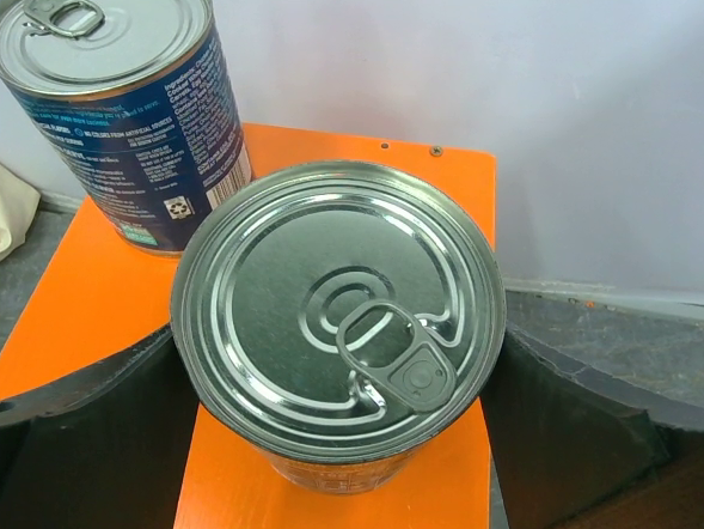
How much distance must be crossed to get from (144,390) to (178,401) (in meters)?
0.022

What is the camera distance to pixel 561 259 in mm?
573

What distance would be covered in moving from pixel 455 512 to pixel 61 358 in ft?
0.640

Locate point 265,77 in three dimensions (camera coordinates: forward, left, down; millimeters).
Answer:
(405, 75, -162)

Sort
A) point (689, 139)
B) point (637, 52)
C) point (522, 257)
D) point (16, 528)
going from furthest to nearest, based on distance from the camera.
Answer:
point (522, 257) > point (689, 139) > point (637, 52) > point (16, 528)

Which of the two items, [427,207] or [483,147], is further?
[483,147]

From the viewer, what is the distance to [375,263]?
0.366 feet

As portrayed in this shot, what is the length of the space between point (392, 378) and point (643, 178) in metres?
0.450

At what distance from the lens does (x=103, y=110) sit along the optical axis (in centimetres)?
16.4

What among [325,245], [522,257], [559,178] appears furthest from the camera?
[522,257]

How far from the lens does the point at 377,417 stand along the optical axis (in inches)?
3.79

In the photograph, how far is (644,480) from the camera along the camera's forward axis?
0.064m

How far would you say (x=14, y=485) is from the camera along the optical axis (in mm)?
59

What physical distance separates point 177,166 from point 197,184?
1.6cm

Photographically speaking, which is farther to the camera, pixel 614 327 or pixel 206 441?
pixel 614 327

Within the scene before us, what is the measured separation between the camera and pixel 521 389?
0.108 m

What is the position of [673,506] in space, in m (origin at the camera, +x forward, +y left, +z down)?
(0.061, -0.042, 0.032)

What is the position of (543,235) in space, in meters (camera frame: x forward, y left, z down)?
(0.537, -0.219, -0.033)

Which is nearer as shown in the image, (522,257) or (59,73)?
(59,73)

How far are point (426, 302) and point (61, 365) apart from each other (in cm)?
19.6

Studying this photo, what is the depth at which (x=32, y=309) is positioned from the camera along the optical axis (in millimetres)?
234

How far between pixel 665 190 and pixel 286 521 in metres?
0.458

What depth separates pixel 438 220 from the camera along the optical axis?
0.116 metres
